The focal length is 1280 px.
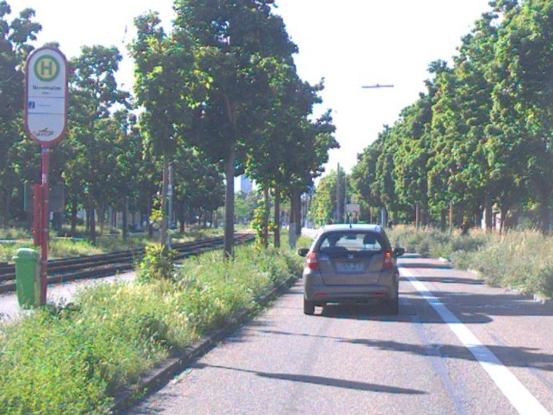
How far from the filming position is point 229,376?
43.4 feet

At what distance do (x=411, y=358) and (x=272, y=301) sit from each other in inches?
421

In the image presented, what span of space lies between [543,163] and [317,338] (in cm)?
3978

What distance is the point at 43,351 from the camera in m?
10.7

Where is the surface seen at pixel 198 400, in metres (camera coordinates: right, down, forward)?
(-0.67, 1.60, 11.31)

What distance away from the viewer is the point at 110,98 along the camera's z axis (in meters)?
72.7

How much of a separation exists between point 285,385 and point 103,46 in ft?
210

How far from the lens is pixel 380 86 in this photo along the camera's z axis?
6305 cm

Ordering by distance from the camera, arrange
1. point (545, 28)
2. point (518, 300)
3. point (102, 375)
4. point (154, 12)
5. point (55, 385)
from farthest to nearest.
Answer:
point (545, 28) > point (518, 300) > point (154, 12) > point (102, 375) > point (55, 385)

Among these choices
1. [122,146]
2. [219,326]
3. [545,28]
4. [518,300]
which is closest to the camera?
[219,326]

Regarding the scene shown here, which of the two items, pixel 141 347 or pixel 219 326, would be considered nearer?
pixel 141 347

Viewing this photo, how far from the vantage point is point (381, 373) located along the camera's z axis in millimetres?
13251

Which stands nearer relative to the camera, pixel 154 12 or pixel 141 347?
pixel 141 347

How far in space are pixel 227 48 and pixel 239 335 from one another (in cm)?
1328

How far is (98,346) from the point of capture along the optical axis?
1156 centimetres

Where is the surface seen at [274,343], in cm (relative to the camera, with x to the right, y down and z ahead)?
(-2, 169, 1685)

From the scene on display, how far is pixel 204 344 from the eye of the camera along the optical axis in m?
15.9

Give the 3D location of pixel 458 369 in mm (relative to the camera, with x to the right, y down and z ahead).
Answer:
(1959, 1656, 13693)

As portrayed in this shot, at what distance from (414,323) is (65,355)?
10427mm

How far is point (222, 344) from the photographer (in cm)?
1643

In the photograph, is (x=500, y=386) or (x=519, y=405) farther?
(x=500, y=386)

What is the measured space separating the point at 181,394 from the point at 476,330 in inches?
314

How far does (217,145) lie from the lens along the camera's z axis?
31141 millimetres
